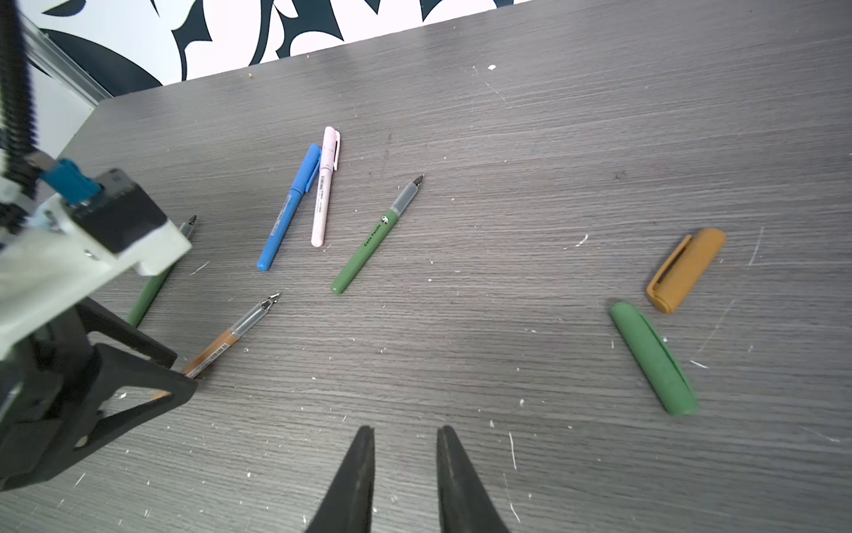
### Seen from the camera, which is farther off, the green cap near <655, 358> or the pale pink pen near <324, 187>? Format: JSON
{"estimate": "pale pink pen"}

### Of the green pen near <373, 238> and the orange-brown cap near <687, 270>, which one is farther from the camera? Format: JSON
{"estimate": "green pen"}

